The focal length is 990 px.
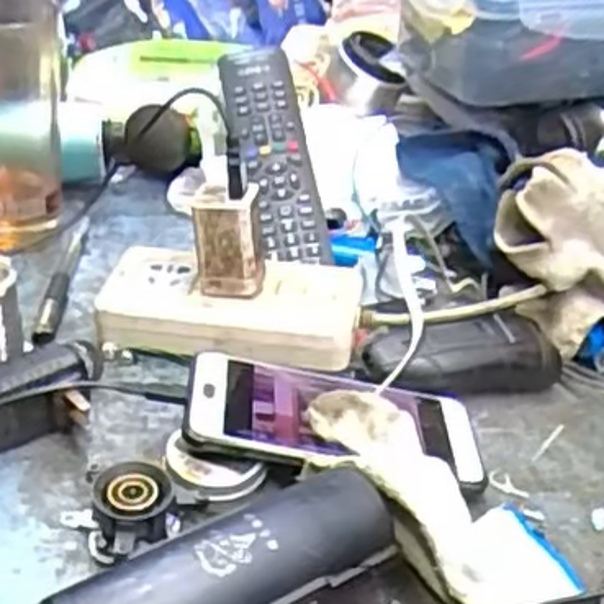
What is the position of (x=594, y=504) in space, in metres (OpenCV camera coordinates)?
(0.155, 0.107, 0.519)

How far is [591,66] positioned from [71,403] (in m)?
0.436

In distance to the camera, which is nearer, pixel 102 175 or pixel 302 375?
pixel 302 375

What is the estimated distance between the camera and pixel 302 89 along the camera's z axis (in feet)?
2.445

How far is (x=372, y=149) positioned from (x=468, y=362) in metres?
0.219

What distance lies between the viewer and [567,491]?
20.77 inches

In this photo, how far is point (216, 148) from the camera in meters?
0.706

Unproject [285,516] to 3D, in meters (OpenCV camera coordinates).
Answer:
(-0.007, 0.093, 0.430)

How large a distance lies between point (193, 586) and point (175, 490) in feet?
0.295

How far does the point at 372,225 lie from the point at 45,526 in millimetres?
312

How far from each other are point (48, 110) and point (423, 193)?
26.4 cm

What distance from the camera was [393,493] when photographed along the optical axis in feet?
1.440

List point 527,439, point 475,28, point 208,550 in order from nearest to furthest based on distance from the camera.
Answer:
point 208,550 < point 527,439 < point 475,28

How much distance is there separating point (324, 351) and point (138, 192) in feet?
0.849

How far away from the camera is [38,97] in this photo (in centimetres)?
70.2

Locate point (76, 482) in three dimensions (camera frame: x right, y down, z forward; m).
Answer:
(-0.113, 0.090, 0.497)

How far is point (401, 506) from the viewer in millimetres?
435

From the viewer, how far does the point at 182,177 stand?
74.5cm

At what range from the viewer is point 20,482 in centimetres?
49.4

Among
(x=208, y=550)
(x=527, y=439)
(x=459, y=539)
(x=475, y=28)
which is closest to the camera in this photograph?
(x=208, y=550)

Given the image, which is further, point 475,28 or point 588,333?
point 475,28

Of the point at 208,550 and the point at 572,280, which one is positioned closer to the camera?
the point at 208,550

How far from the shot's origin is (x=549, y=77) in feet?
2.314
